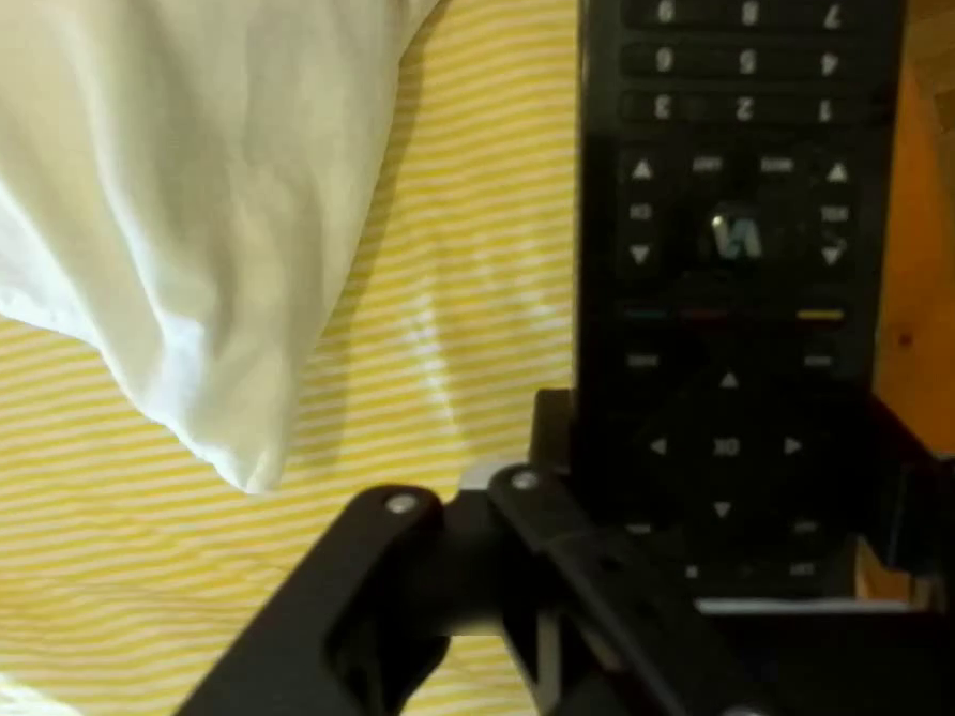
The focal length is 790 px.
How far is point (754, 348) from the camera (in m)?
0.139
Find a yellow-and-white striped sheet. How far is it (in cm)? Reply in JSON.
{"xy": [77, 562], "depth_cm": 39.4}
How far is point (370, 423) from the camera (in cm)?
39.4
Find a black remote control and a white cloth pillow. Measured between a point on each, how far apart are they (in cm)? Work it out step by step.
Black remote control: pixel (739, 37), depth ≈ 12.9 cm
White cloth pillow: pixel (134, 91), depth ≈ 27.6 cm
Difference in the image plane ≈ 18.3 cm
Depth difference = 27.6 − 12.9 = 14.7 cm
Distance = √(difference in the image plane² + depth difference²) = √(18.3² + 14.7²) = 23.5 cm
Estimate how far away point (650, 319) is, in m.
0.138
